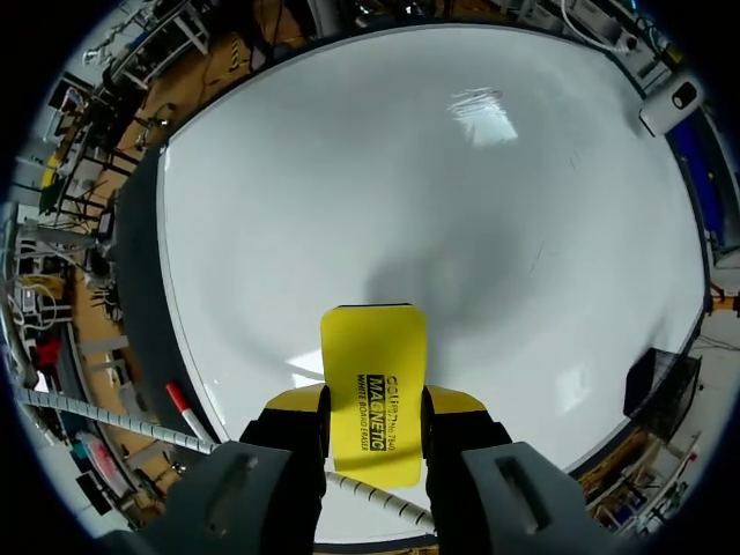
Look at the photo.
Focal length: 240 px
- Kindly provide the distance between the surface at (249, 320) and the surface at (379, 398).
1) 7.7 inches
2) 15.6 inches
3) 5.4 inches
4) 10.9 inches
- 3) 5.4 inches
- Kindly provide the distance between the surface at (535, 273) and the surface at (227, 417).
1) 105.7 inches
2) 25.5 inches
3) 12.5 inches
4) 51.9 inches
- 3) 12.5 inches
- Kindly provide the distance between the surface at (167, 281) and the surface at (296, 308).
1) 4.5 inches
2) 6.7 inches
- 2) 6.7 inches
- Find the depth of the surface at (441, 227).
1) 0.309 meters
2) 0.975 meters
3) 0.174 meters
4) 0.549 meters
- 3) 0.174 meters
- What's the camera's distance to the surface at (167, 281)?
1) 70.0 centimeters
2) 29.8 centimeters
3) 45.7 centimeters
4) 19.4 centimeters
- 4) 19.4 centimeters
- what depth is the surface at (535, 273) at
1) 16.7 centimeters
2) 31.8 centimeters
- 1) 16.7 centimeters
